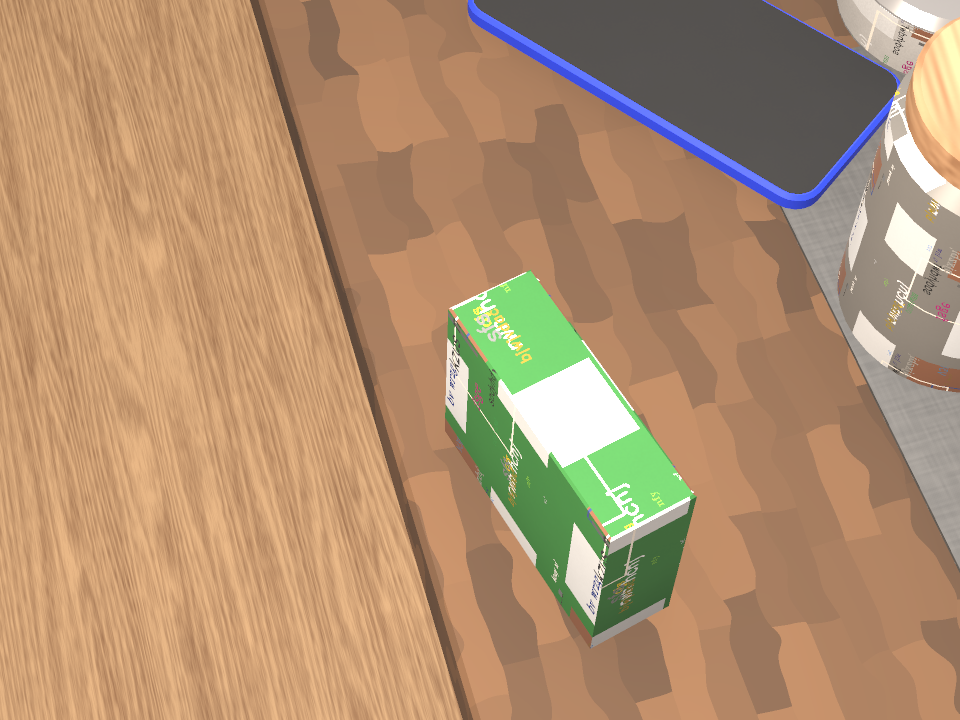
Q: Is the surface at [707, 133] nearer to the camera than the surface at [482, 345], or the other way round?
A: the surface at [482, 345]
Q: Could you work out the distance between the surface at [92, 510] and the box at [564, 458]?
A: 91.4 centimeters
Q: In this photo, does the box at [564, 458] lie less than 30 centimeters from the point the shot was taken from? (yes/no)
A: no
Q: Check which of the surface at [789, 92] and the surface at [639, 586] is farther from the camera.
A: the surface at [789, 92]
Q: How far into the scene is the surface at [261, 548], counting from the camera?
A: 141.9 centimeters
